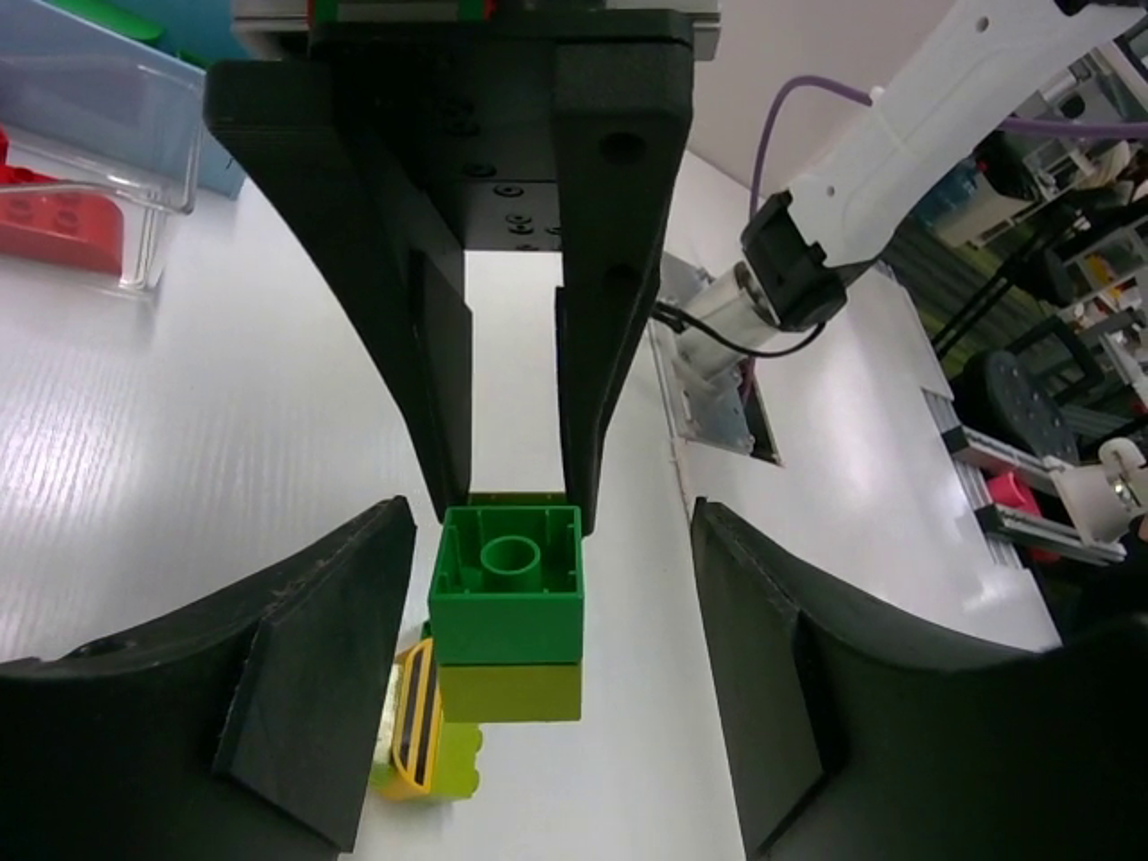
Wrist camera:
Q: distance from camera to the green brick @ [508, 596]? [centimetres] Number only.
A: 14.4
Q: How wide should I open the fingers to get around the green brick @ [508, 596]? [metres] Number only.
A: 0.032
